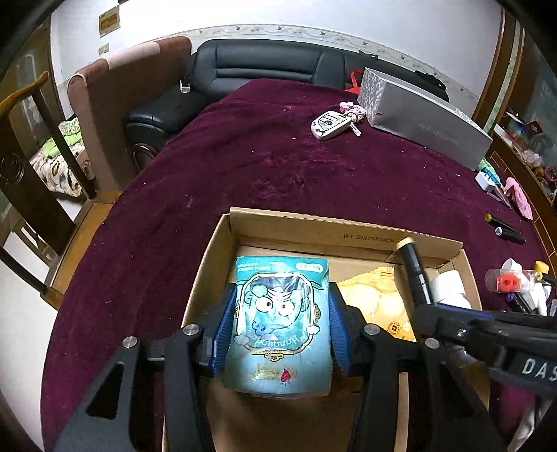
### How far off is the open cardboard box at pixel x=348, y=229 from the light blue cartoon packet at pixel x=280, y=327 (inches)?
About 3.1 inches, straight-line.

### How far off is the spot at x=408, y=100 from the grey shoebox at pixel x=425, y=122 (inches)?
About 2.1 inches, straight-line.

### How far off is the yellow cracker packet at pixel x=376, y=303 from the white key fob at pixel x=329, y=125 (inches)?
About 10.0 inches, straight-line.

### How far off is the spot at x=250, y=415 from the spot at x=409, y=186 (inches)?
About 11.5 inches, straight-line.

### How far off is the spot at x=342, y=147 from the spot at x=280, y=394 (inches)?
About 11.0 inches, straight-line.

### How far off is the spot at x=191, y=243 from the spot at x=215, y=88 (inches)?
About 51.1 inches, straight-line.

